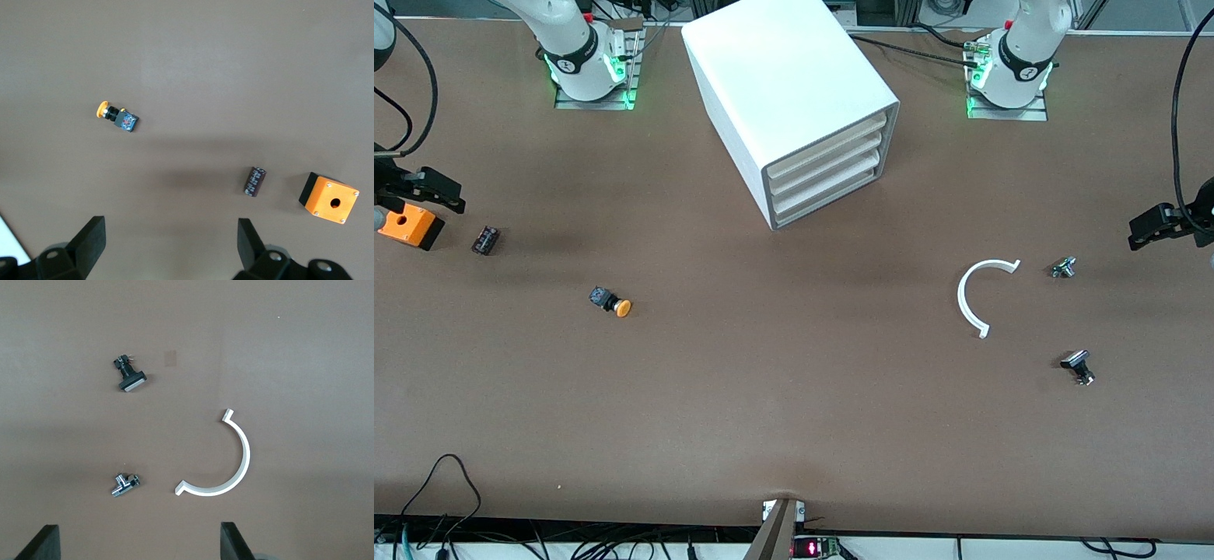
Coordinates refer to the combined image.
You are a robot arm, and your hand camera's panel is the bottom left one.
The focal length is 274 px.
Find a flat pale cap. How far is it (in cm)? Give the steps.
Location: (129, 376)
Edge pixels: (114, 361), (136, 386)
Size in the image = sqrt((136 - 114)^2 + (386 - 361)^2) = 33 px
Real size: about 6.4 cm
Distance = focal length * real size / size in the image = 274 * 6.4 / 33 = 53.1 cm
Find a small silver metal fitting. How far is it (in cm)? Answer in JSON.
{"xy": [124, 484], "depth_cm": 53.4}
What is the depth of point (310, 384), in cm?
51.7
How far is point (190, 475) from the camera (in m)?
0.54
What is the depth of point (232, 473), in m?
0.54
